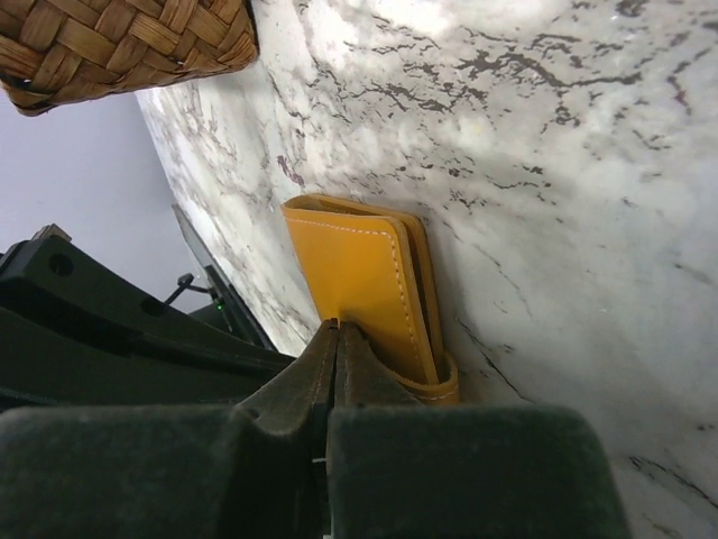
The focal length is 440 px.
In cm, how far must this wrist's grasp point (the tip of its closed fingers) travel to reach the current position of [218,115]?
16.5

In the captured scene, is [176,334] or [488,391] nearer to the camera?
[488,391]

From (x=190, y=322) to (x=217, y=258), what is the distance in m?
0.374

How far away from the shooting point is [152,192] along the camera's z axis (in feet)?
2.286

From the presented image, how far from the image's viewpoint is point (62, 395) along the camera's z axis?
12.7cm

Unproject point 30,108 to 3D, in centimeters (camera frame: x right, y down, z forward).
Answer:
(-10.6, -5.2, 13.8)

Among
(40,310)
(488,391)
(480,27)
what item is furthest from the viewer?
(40,310)

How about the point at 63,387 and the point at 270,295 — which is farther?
the point at 270,295

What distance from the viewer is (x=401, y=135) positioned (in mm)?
106

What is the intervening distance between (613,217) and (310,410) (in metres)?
0.058

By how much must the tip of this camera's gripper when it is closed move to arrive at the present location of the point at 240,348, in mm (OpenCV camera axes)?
(-40, 9, 17)

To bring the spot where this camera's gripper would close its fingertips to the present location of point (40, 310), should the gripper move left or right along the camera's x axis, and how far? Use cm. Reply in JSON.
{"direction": "left", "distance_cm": 9.7}

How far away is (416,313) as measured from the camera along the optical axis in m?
0.113

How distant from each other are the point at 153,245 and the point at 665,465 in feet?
2.563

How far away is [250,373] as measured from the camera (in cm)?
16.3

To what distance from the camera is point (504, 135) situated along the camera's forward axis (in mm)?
79

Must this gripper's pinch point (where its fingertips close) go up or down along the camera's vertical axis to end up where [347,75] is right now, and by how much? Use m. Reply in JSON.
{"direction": "up", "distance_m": 0.072}

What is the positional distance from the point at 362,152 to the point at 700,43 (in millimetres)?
85

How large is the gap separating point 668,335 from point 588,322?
0.045 ft

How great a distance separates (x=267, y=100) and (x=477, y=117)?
0.375 ft

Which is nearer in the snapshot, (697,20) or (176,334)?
(697,20)

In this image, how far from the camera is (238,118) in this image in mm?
217

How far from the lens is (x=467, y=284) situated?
10.8 centimetres

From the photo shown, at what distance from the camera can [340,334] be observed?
13.1 centimetres

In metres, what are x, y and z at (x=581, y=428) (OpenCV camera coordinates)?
(0.016, 0.012, 0.033)

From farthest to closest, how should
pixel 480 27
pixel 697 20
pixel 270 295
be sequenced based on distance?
pixel 270 295 → pixel 480 27 → pixel 697 20

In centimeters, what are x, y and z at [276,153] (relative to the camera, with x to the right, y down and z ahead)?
(-3.7, -5.1, 18.8)
